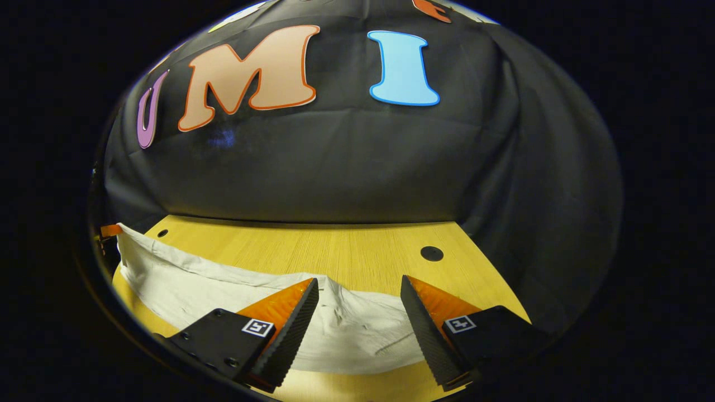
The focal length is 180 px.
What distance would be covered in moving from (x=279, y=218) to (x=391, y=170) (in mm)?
315

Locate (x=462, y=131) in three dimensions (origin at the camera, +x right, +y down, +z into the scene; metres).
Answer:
(0.257, -0.208, 0.355)

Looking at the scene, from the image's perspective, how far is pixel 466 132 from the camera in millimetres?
355

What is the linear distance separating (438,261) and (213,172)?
0.589 m

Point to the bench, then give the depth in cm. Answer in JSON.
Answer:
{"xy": [346, 245], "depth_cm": 40.7}

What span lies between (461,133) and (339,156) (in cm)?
30.3

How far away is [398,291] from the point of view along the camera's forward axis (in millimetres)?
278

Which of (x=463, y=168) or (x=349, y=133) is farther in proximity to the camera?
(x=463, y=168)

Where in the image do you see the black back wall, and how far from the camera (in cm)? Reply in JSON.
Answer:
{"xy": [346, 167], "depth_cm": 38.2}

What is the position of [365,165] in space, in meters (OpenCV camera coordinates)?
(0.015, -0.099, 0.382)

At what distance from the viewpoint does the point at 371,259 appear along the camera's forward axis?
36.1cm

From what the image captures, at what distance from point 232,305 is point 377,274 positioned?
28.3cm

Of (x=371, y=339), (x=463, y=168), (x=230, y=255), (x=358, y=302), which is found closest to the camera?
(x=371, y=339)

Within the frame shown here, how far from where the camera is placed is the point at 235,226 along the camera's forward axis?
45.1cm

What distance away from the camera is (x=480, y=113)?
33.0 centimetres

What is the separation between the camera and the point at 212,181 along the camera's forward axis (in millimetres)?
353

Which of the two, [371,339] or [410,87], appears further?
[410,87]

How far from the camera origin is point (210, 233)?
0.400 metres

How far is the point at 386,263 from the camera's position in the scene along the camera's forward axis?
1.149 feet
